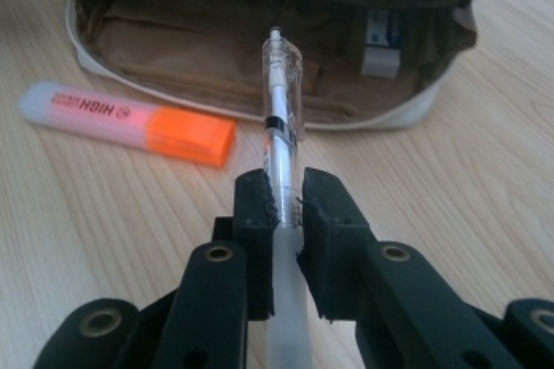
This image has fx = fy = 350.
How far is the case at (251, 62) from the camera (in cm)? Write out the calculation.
Actual size ≈ 20.0 cm
Edge pixels: (78, 62), (454, 62)
Size in pixels = 454 − 78 = 376 px
Distance = focal length × actual size / size in pixels = 350 × 20.0 / 376 = 18.6 cm
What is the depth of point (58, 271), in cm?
15.3
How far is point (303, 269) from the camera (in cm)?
8.8
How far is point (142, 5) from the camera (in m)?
0.225
